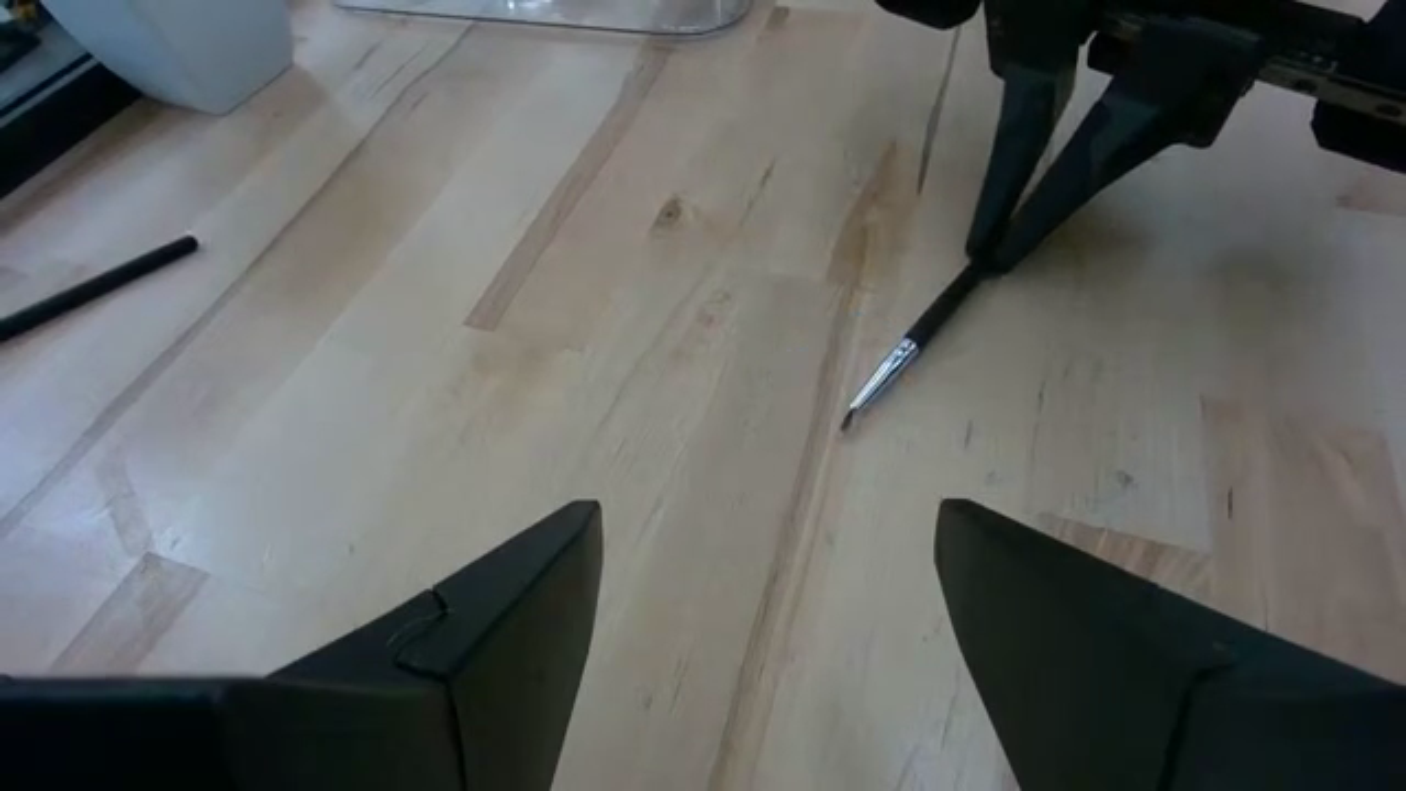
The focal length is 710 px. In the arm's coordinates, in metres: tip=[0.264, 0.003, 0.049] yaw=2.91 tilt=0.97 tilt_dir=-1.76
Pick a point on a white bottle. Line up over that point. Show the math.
White bottle: pixel (198, 51)
Spot straight below the gripper: (773, 649)
Gap right in the picture ≈ -0.225 m
Gap up in the picture ≈ 0.240 m
Picture right, in the arm's axes = (cos(yaw), sin(yaw)) = (cos(2.91), sin(2.91)) = (-0.973, 0.230)
Picture up, in the arm's axes = (-sin(yaw), cos(yaw)) = (-0.230, -0.973)
Move = gap right × picture right + gap up × picture up = -0.225 × (-0.973, 0.230) + 0.240 × (-0.230, -0.973) = (0.164, -0.285) m
Target = tip + move = (0.264, 0.003) + (0.164, -0.285) = (0.428, -0.282) m
Distance to move = √(0.164² + (-0.285)²) = 0.329 m
Lined up before moving (within 0.02 m)? 0.329 ≥ 0.02, so no
